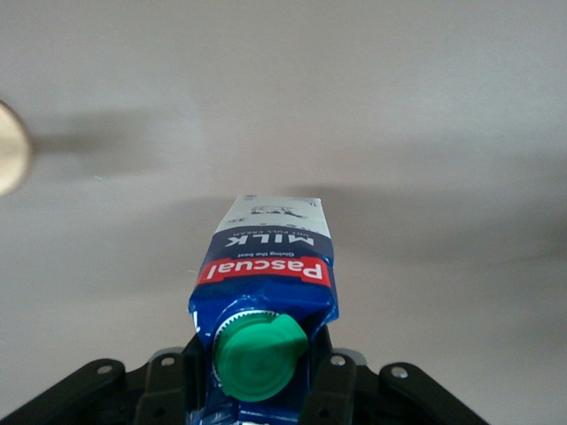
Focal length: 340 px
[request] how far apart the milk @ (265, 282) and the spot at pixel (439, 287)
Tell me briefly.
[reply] Close to 39.2 cm.
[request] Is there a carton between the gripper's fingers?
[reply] Yes, there is.
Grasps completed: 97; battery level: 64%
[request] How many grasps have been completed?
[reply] 97 grasps have been completed.
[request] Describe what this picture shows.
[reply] A black gripper holds a blue Pascual milk carton with a green cap above a plain greyish surface, with part of a pale round object at the left edge.
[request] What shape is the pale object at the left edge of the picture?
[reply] It looks round, though part of it is cut off by the edge of the picture.
